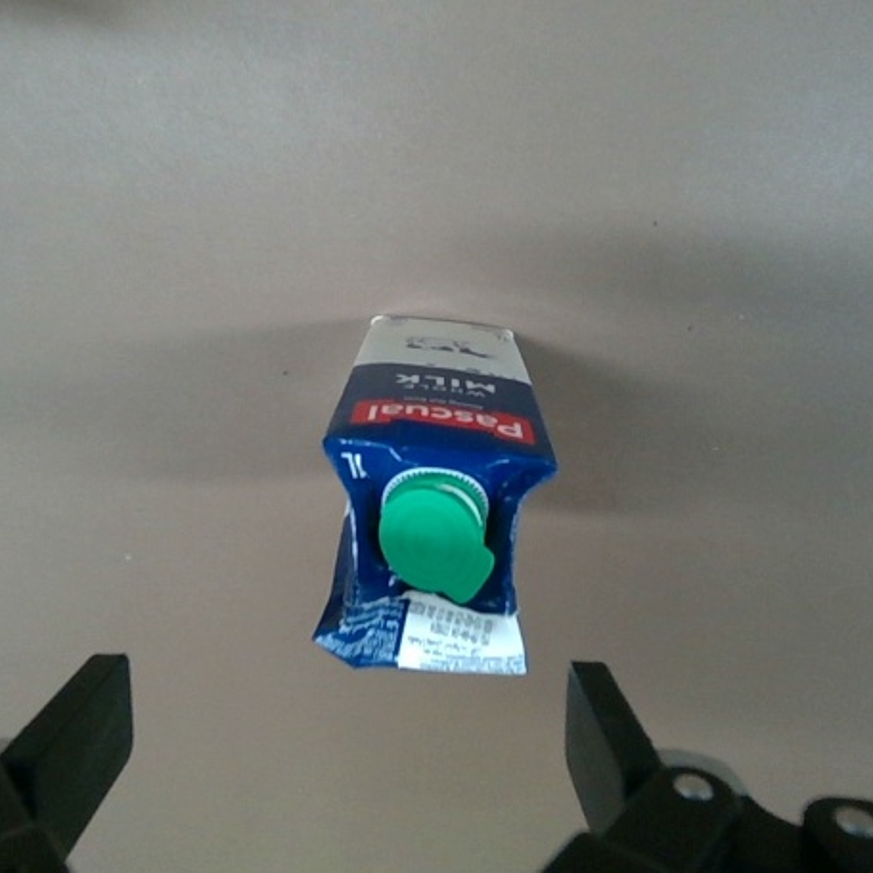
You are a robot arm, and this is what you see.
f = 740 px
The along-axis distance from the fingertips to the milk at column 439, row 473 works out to 2.2 in.
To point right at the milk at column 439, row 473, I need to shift 0.9 in right and 1.7 in up.
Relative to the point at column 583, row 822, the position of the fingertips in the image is higher.
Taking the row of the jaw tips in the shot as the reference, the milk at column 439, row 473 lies above it.
